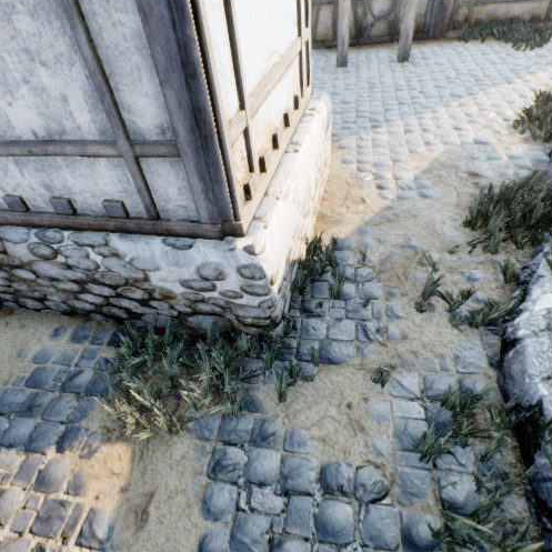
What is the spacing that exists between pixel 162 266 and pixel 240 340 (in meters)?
0.85

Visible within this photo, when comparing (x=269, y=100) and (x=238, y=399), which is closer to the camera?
(x=238, y=399)

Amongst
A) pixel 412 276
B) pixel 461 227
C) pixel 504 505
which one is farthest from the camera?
pixel 461 227

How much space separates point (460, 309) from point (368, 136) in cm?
383

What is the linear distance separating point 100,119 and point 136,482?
7.87 ft

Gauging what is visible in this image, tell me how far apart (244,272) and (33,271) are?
2083 mm

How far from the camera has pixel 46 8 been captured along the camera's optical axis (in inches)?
74.8

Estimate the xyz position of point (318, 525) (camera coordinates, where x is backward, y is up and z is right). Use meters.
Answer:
(-2.06, -1.53, 0.26)

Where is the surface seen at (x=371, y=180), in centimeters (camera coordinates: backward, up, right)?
(-502, 128, 129)

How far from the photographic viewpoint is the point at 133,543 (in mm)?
2063

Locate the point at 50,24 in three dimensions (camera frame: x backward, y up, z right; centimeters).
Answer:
(-195, 131, -119)

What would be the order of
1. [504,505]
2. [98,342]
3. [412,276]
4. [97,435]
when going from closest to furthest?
[504,505] < [97,435] < [98,342] < [412,276]

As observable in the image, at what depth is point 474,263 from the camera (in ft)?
11.9

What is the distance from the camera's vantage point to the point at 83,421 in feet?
8.88

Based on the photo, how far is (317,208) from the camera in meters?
4.47

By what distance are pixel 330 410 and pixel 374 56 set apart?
959cm

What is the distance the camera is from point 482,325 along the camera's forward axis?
3.06 meters

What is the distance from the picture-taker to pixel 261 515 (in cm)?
213

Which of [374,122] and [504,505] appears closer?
[504,505]

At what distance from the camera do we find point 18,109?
234 cm

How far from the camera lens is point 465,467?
2.25 m

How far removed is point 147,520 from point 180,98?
2566 millimetres

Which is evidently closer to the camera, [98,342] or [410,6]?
[98,342]
